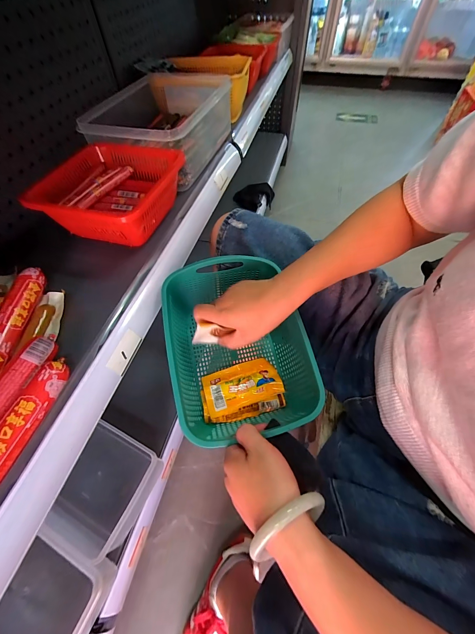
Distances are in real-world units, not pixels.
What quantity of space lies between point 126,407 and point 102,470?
0.400 ft

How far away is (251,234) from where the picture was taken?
442 mm

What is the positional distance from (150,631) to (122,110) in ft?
3.69

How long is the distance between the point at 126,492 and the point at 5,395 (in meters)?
0.36

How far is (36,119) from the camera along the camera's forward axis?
0.43 metres

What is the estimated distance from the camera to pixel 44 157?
452 millimetres

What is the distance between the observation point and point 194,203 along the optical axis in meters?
0.48

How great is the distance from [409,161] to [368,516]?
200.4 centimetres

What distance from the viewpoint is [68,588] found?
416 mm

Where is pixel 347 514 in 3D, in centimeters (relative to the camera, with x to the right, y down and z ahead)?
(12.6, 22.7, 29.7)

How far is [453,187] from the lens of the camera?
25.1 cm

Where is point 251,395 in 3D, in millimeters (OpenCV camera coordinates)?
(21, 117, 382)

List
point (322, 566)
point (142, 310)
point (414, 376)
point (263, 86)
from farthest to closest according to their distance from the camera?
1. point (263, 86)
2. point (142, 310)
3. point (414, 376)
4. point (322, 566)

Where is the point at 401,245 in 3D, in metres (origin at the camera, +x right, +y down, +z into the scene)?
(0.223, -0.097, 0.351)

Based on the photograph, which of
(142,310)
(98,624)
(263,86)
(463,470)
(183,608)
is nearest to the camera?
(463,470)

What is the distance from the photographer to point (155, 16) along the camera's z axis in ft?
2.16

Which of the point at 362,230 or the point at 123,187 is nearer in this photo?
the point at 362,230

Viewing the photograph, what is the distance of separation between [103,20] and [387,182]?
159.6 centimetres

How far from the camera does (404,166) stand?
160.1 cm

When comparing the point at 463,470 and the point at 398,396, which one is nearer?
the point at 463,470

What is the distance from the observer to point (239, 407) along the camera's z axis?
1.230ft

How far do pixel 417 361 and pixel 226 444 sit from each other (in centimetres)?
22.5

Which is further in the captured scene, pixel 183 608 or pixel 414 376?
pixel 183 608
